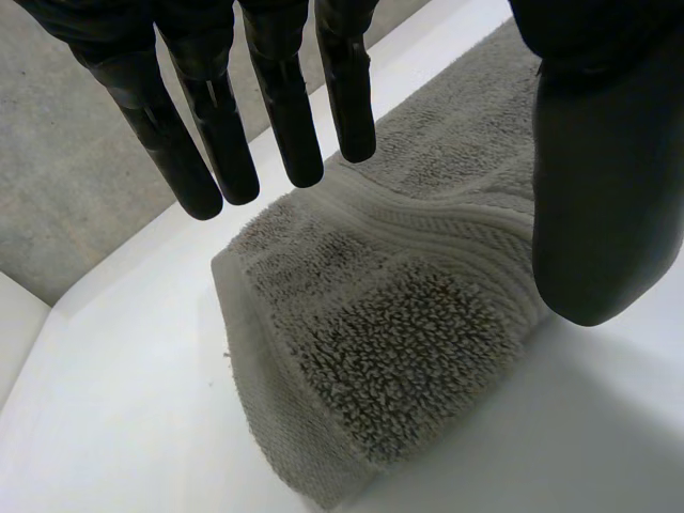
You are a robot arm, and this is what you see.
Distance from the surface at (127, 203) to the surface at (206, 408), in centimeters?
46.2 centimeters

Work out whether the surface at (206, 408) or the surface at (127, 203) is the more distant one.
the surface at (127, 203)

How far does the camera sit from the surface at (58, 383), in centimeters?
33.1 centimeters

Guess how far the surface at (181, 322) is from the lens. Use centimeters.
27.5 centimeters

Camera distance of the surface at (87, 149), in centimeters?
52.9 centimeters

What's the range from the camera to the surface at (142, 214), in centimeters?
58.0 centimeters

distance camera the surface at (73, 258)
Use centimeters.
56.6 centimeters

